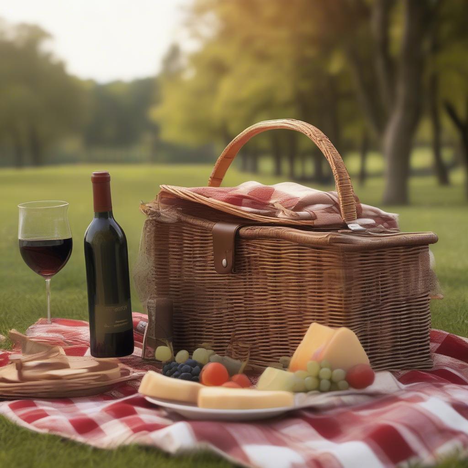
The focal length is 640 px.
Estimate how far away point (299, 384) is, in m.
2.055
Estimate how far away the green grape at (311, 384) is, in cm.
204.3
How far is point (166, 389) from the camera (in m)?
1.977
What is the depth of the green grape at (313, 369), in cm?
204.3
